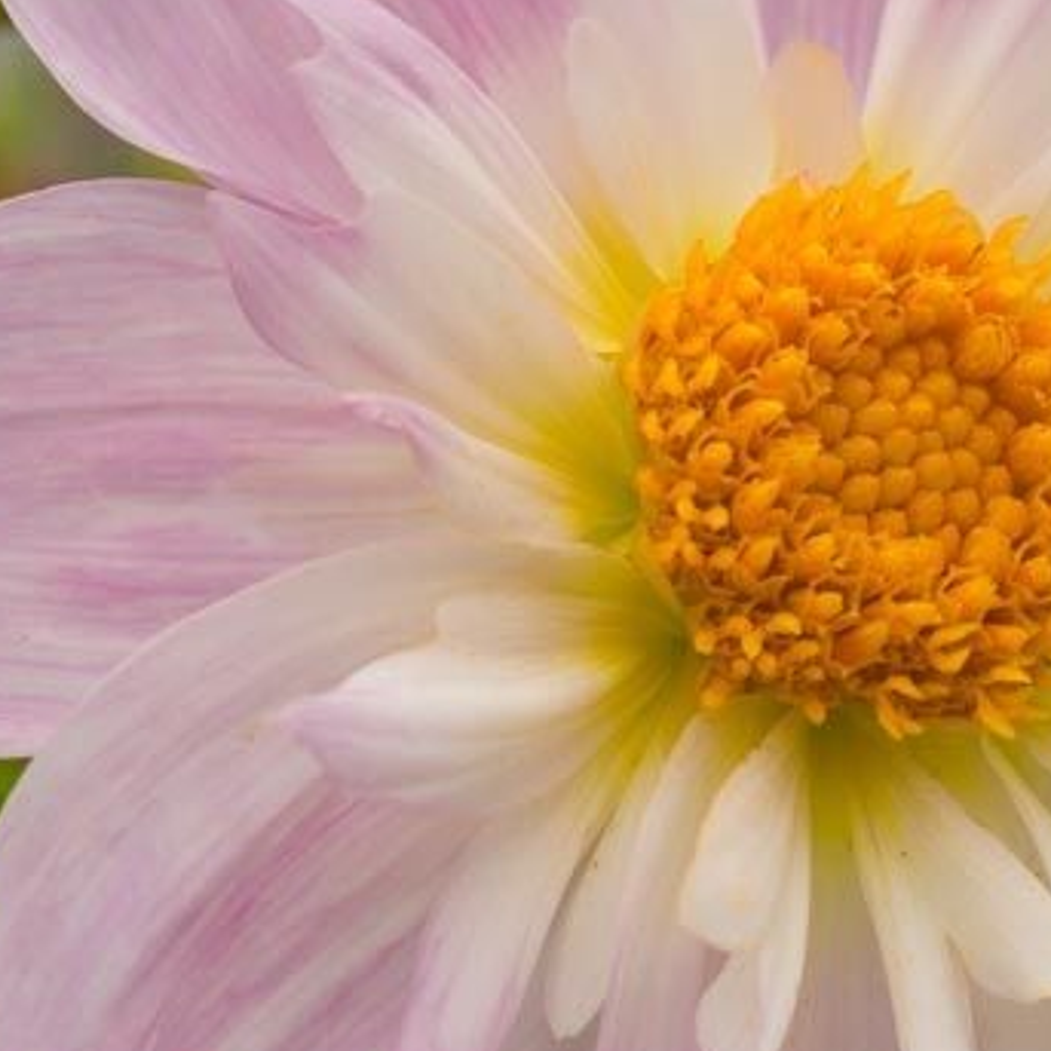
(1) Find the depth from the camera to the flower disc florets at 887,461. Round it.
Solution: 11in
